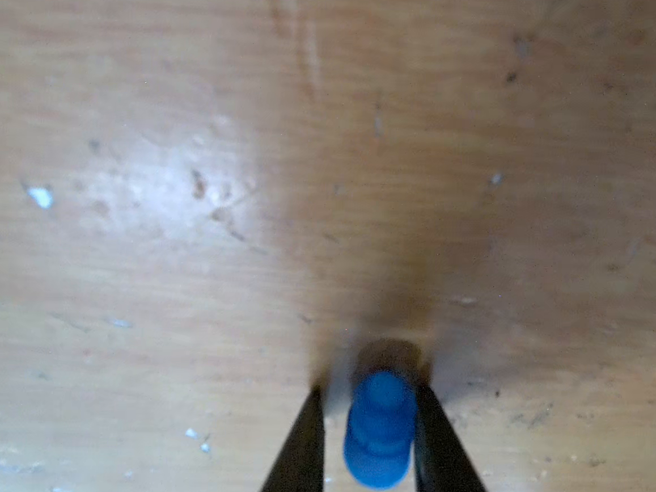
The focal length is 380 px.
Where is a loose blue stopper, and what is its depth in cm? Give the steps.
Location: (377, 436)
Opposite edges: (346, 424), (415, 433)
Span in pixels = √((415 - 346)² + (433 - 424)²) = 70 px
Actual span ≈ 1.4 cm
Distance = focal length × actual span / span in pixels = 380 × 1.4 / 70 = 7.6 cm
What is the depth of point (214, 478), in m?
0.110
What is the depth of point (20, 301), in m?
0.072
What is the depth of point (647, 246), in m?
0.065
